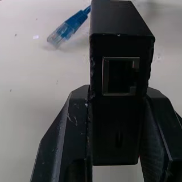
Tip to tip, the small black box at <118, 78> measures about 6.9 centimetres.
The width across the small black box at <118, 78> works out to 1.9 centimetres.
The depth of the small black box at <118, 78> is 7.5 centimetres.
